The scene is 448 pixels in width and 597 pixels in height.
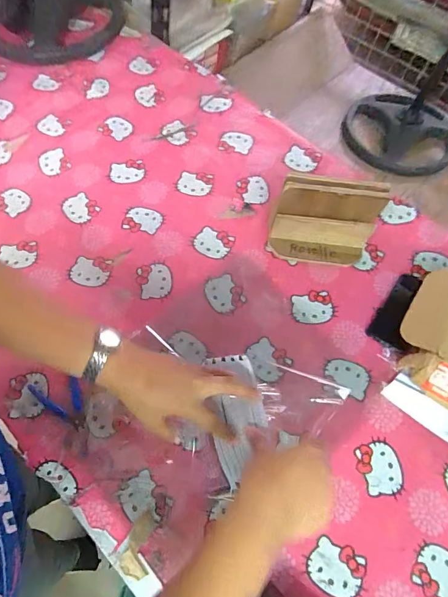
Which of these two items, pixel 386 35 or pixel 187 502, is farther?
pixel 386 35

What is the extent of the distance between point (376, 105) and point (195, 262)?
113.2 centimetres

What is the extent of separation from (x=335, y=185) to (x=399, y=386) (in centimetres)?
37.2

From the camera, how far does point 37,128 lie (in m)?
0.89

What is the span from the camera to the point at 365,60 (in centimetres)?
176.3

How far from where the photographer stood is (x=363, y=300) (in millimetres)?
770

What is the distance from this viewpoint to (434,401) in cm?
65.5

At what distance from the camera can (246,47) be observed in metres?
1.48

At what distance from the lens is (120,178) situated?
847 mm

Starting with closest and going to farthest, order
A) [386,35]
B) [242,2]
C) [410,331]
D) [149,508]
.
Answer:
[149,508], [410,331], [242,2], [386,35]

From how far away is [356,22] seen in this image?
170.9 centimetres

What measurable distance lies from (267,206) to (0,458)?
712mm

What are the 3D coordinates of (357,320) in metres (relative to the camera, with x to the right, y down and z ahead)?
(0.243, 0.049, 0.744)

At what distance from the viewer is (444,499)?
0.59m

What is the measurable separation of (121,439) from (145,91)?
0.87 metres

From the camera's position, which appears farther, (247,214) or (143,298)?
(247,214)

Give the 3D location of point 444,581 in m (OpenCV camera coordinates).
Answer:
(0.313, 0.413, 0.537)

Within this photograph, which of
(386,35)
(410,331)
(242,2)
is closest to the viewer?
(410,331)

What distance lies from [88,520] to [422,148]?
5.019 ft

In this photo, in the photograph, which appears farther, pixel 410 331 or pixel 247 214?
pixel 247 214

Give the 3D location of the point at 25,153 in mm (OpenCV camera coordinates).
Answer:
(-468, -331, 846)

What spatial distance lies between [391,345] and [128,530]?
21.63 inches

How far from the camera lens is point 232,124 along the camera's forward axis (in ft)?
3.21
